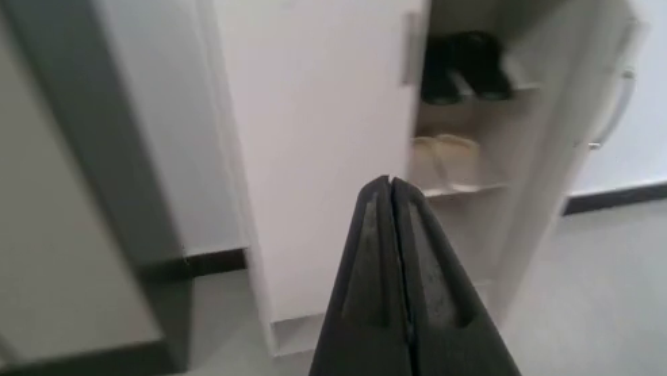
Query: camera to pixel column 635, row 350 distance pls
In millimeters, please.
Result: 1025
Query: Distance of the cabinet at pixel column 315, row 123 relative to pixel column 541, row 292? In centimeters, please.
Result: 83.0
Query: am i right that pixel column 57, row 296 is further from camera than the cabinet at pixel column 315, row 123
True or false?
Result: true
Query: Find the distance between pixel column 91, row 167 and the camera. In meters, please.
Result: 0.659
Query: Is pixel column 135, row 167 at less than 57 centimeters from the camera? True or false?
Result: false
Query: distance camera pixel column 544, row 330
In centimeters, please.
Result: 106.5
